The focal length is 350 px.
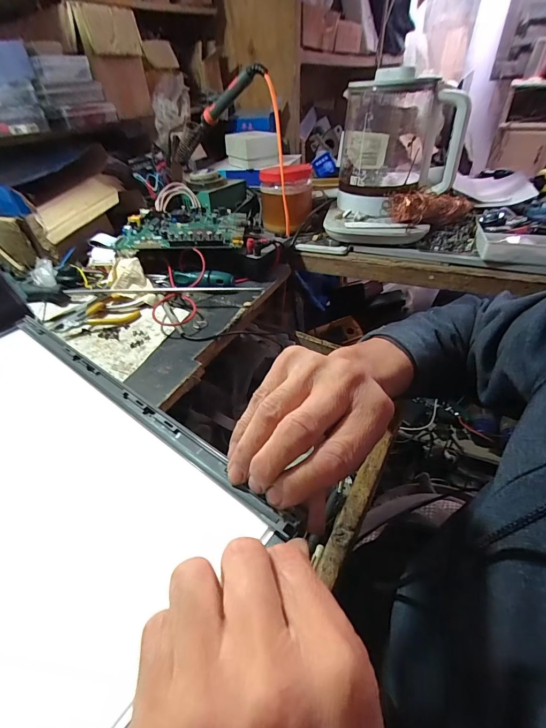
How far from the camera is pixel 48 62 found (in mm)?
494

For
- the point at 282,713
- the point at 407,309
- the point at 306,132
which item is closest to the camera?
the point at 282,713

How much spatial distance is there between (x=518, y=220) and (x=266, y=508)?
602mm

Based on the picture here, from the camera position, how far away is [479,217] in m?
0.58

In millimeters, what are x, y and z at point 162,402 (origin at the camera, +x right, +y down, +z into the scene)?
(-116, 40, 368)

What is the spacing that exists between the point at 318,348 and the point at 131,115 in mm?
583

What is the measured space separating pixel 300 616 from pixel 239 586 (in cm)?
2.4

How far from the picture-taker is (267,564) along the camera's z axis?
0.14 meters

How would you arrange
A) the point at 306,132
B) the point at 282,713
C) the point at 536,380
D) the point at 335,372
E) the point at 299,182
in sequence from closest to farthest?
the point at 282,713
the point at 335,372
the point at 536,380
the point at 299,182
the point at 306,132

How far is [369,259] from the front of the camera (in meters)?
0.57

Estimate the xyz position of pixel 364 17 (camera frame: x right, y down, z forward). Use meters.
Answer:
(0.300, -1.145, 1.170)

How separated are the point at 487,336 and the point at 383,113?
51.7cm

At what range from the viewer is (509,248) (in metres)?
0.49

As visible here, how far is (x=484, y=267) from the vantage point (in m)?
0.52

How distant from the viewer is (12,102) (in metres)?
0.48

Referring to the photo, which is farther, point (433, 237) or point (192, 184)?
point (192, 184)

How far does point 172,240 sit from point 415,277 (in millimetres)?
375

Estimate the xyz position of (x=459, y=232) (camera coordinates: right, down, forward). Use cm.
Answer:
(29.3, -20.9, 56.9)

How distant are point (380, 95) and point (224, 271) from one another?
356 millimetres

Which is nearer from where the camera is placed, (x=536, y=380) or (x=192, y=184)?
(x=536, y=380)

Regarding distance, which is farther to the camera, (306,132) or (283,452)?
(306,132)

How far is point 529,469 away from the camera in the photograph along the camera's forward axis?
0.726ft

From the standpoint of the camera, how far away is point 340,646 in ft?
0.39
